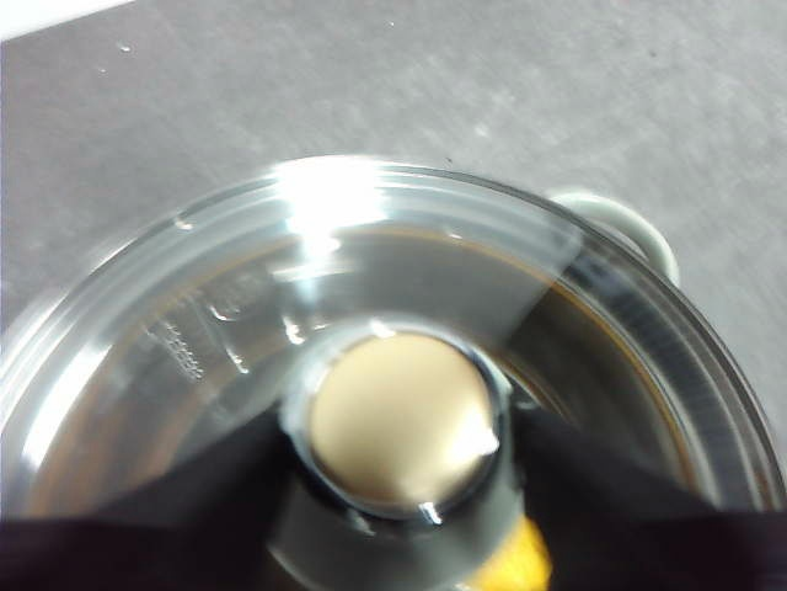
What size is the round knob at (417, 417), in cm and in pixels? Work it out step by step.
Physical size ≈ 3.9 cm
Endpoints: (310, 441), (490, 401)
Apparent size = √((490 - 310)² + (441 - 401)²) = 184 px
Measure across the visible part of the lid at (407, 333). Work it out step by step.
Physical size ≈ 23.0 cm
Endpoints: (18, 337), (709, 330)
Apparent size = √((709 - 18)² + (337 - 330)²) = 691 px
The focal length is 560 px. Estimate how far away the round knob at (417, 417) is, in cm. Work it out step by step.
Depth = focal length × physical size / apparent size = 560 × 3.9 / 184 = 11.9 cm
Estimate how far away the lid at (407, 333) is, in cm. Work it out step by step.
Depth = focal length × physical size / apparent size = 560 × 23.0 / 691 = 18.6 cm
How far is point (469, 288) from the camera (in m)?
0.226
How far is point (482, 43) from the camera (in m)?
0.474
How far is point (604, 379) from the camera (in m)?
0.216
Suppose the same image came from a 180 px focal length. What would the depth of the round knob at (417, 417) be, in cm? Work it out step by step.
Depth = focal length × physical size / apparent size = 180 × 3.9 / 184 = 3.8 cm
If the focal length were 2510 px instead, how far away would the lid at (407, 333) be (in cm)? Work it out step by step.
Depth = focal length × physical size / apparent size = 2510 × 23.0 / 691 = 83.5 cm
